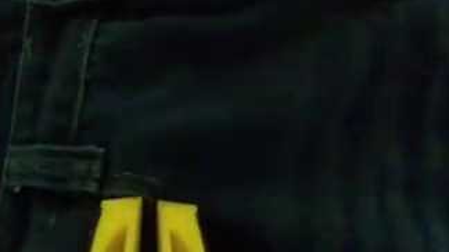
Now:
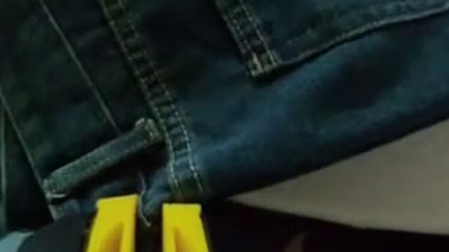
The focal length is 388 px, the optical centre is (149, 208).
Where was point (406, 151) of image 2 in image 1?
out of view
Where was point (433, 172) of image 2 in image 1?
out of view
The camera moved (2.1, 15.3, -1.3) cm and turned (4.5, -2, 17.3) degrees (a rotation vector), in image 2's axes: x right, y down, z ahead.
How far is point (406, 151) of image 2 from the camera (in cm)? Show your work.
Same point in image 1: out of view, so can't triangulate
Depth ≈ 23.1 cm
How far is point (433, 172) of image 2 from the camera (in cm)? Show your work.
Same point in image 1: out of view, so can't triangulate
Depth ≈ 22.7 cm
